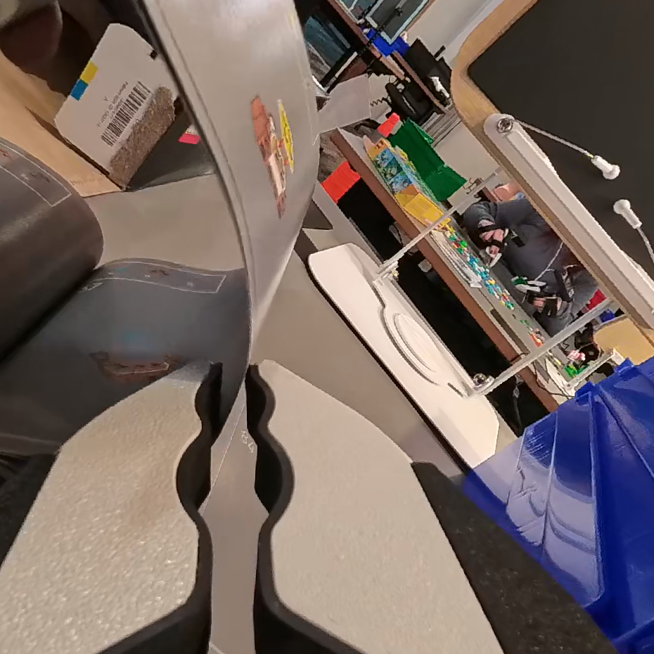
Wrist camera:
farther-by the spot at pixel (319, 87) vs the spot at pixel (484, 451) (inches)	156
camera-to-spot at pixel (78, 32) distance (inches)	14
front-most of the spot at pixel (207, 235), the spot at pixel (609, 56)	spot at pixel (207, 235)
